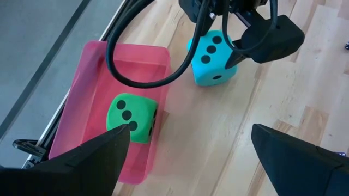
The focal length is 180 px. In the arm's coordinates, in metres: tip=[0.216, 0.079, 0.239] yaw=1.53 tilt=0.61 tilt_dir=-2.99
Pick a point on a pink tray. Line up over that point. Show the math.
Pink tray: at (95, 98)
Where the gripper would land: (198, 140)
Gap right in the picture ≈ -0.234 m
Gap up in the picture ≈ 0.096 m
Picture right, in the arm's axes = (cos(yaw), sin(yaw)) = (cos(1.53), sin(1.53)) = (0.041, 0.999)
Picture up, in the arm's axes = (-sin(yaw), cos(yaw)) = (-0.999, 0.041)
Move = gap right × picture right + gap up × picture up = -0.234 × (0.041, 0.999) + 0.096 × (-0.999, 0.041) = (-0.105, -0.230) m
New position = tip + move = (0.216, 0.079) + (-0.105, -0.230) = (0.111, -0.151) m
Distance to move = √((-0.105)² + (-0.230)²) = 0.253 m
Lined up already (within 0.02 m)? 0.253 ≥ 0.02, so no
